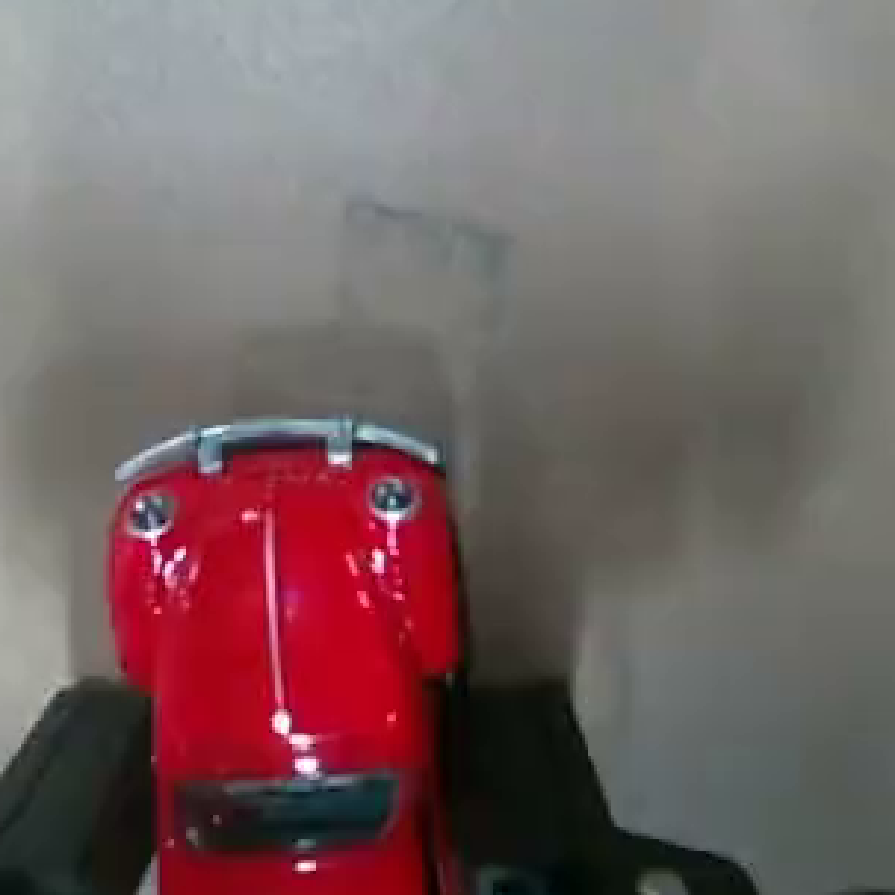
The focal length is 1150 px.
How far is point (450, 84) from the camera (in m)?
0.153
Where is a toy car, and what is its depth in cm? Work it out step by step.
Position in the image: (287, 601)
Opposite edges: (155, 759), (435, 743)
Span in pixels = √((435 - 155)² + (759 - 743)²) = 280 px
True span ≈ 3.2 cm
Distance = focal length · true span / span in pixels = 1150 · 3.2 / 280 = 13.1 cm
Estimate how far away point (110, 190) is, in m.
0.156
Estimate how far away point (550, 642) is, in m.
0.170
